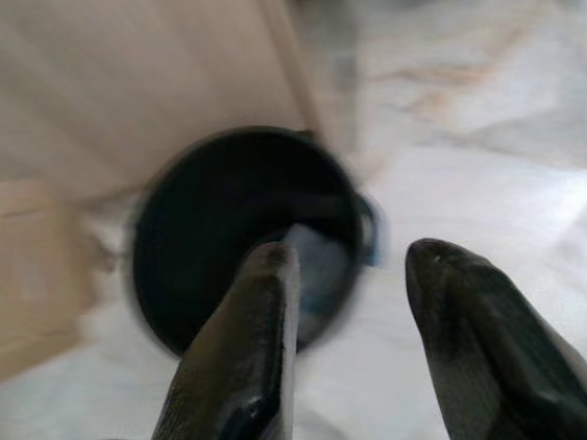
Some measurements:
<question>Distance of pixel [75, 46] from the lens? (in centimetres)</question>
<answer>48.5 cm</answer>
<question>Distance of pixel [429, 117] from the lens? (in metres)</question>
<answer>0.794 m</answer>
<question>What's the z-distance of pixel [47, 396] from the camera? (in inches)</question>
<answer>33.5 in</answer>
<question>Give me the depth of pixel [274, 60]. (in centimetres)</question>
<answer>57.7 cm</answer>
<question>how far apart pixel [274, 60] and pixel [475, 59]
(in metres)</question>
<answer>0.450 m</answer>
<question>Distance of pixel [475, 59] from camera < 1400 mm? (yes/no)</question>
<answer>yes</answer>
